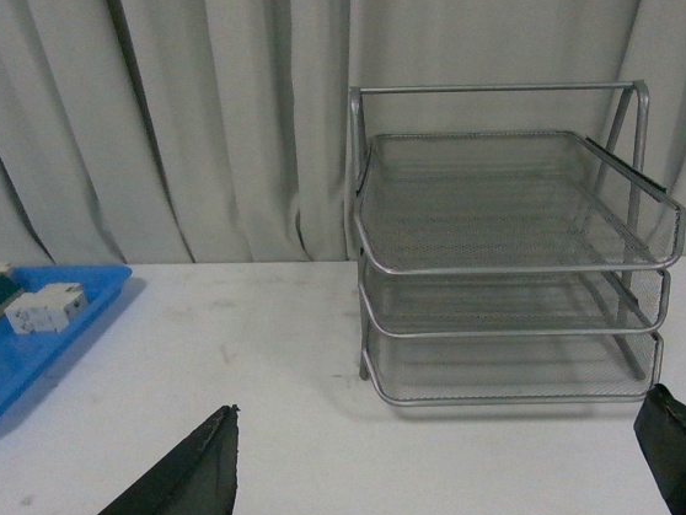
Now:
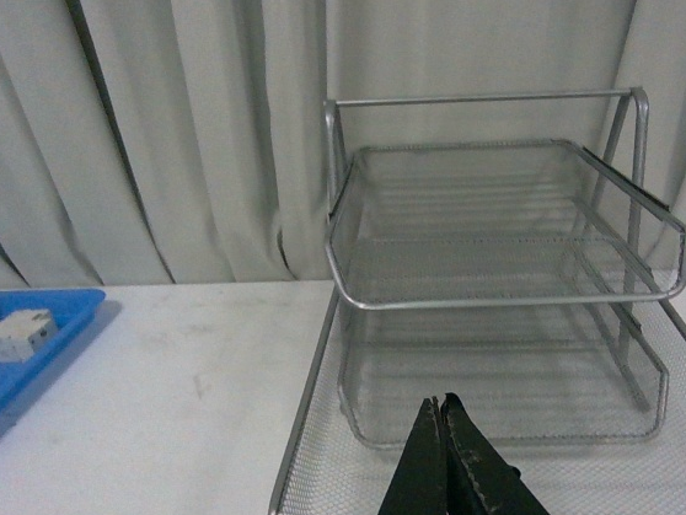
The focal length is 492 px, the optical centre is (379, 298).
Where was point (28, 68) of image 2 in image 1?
[67, 53]
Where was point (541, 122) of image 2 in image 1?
[547, 113]
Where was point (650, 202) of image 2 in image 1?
[650, 185]
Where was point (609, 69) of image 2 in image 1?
[612, 64]
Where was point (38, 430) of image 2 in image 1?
[78, 392]
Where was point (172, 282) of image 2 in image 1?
[193, 261]
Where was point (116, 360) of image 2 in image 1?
[144, 331]
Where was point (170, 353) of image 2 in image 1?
[195, 325]
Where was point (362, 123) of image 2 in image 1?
[379, 112]
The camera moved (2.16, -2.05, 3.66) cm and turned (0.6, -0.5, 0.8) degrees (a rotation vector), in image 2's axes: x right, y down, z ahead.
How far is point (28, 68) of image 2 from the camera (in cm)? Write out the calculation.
Match in image 1: (67, 53)
Lens distortion: small
Without the rotation = (67, 53) rotated by (-0.6, 0.5, -0.8) degrees = (71, 65)
Parallax in x = 71 − 28 = 43 px
Pixels from centre = 71 − 379 = -308 px
Depth = (focal length × move right − pixels from centre × move ahead) ÷ parallax = (492 × 2.16 − (-308) × 3.66) ÷ 43 = (1062.72 − (-1127.28)) ÷ 43 = 2190 ÷ 43 = 50.9 cm
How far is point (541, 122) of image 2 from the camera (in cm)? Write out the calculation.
Match in image 1: (547, 113)
Lens distortion: small
Without the rotation = (547, 113) rotated by (-0.6, 0.5, -0.8) degrees = (549, 116)
Parallax in x = 549 − 541 = 8 px, too small to triangulate
Estimated depth ≈ 55.5 cm
